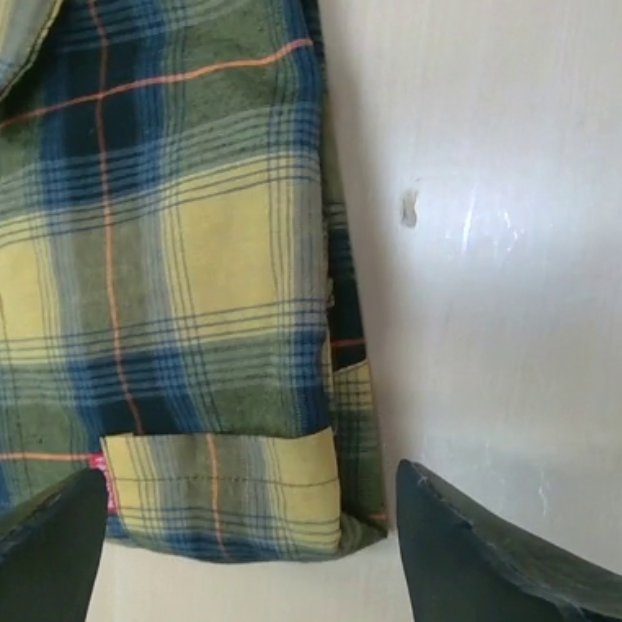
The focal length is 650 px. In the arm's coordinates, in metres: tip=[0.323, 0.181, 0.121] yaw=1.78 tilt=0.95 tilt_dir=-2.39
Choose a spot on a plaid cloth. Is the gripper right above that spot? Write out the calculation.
Plaid cloth: pixel (136, 191)
Where the gripper would land: (416, 421)
Error right in the image: about -0.089 m
Error up in the image: about 0.082 m
Image right, in the arm's axes = (cos(yaw), sin(yaw)) = (cos(1.78), sin(1.78)) = (-0.208, 0.978)
Image up, in the arm's axes = (-sin(yaw), cos(yaw)) = (-0.978, -0.208)
Move = error right * image right + error up * image up = -0.089 * (-0.208, 0.978) + 0.082 * (-0.978, -0.208) = (-0.062, -0.104) m
Goal = tip + move = (0.323, 0.181) + (-0.062, -0.104) = (0.261, 0.077) m
Length of the move = sqrt((-0.062)^2 + (-0.104)^2) = 0.121 m
Lined up (within 0.02 m)? 0.121 >= 0.02, so no
